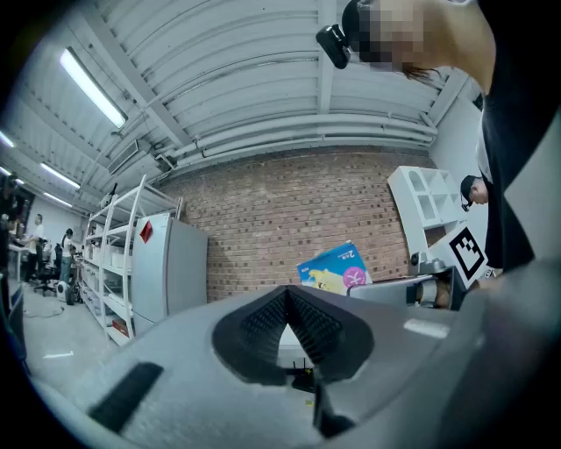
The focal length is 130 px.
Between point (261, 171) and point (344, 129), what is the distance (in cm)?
112.1

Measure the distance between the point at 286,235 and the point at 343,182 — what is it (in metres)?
0.864

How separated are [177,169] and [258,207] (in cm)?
175.5

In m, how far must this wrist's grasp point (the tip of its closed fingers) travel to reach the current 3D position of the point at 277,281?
1.167

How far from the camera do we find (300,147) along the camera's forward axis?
5.264 feet

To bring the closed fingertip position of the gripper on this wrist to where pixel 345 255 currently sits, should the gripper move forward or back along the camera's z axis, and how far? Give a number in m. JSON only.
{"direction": "forward", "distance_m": 0.060}

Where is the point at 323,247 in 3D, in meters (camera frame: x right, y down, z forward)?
(0.375, 0.247, 1.201)

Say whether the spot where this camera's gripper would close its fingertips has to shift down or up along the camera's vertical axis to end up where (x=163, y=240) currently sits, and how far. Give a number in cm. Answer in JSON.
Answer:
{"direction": "down", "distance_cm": 8.6}

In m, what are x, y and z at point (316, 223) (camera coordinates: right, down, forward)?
(0.315, 0.016, 1.281)

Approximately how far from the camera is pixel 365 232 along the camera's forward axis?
3.891 feet

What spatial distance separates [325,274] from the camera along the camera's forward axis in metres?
0.169

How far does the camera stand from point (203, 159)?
1.503m

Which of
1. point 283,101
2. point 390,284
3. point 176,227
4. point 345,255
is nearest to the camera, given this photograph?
point 390,284

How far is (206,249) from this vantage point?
1250 millimetres

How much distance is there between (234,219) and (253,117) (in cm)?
136.5

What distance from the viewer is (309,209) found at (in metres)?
1.331

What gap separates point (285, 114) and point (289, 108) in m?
0.102

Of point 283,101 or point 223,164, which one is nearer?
point 283,101

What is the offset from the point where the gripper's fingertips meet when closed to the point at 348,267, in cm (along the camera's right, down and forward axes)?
(8.0, 1.0, 5.4)

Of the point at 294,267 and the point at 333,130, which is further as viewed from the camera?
the point at 333,130

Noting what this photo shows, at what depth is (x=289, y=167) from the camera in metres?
1.520

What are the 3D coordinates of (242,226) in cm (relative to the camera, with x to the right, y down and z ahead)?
(-44.5, 5.4, 136.3)

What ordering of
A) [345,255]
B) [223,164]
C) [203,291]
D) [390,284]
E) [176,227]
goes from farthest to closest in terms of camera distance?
1. [223,164]
2. [203,291]
3. [176,227]
4. [345,255]
5. [390,284]

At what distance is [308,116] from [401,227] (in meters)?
1.564

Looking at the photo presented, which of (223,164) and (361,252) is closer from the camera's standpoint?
(361,252)

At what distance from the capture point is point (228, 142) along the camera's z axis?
147.3cm

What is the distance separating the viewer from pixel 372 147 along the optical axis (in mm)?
1492
